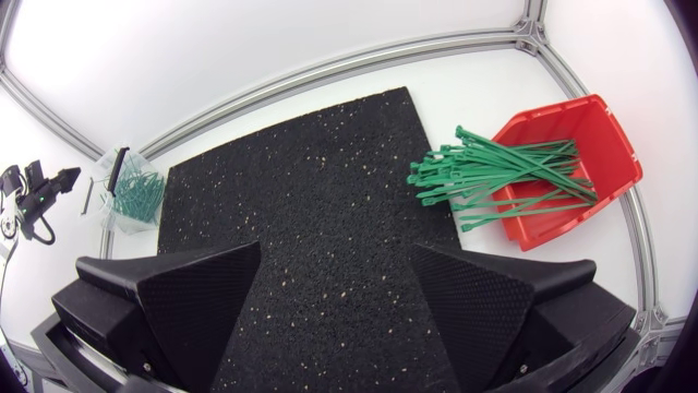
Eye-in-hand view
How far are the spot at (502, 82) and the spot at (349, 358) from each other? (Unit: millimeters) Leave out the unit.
542
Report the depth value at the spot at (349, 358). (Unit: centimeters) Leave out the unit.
26.9
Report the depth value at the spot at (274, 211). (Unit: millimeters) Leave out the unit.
394
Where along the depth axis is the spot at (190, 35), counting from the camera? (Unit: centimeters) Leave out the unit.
36.8
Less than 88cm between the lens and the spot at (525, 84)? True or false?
true
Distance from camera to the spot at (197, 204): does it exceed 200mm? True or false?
true
